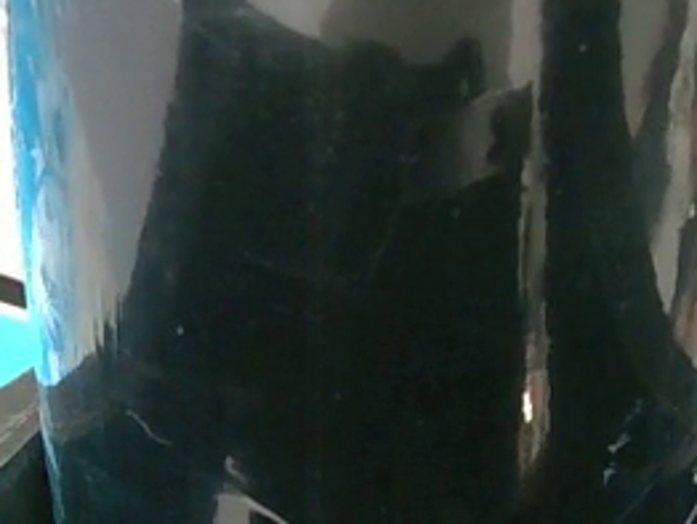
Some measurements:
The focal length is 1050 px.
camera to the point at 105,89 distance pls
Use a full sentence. The point at 105,89 sits 6.6 cm from the camera.
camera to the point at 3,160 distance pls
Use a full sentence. The point at 3,160 sits 36.0 cm from the camera.
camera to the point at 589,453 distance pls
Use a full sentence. The point at 589,453 sits 7.5 cm from the camera.
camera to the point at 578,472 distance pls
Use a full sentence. The point at 578,472 sits 7.5 cm from the camera.
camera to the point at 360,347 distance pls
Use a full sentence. The point at 360,347 sits 6.8 cm from the camera.
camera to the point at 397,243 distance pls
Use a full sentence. The point at 397,243 sits 6.4 cm from the camera.
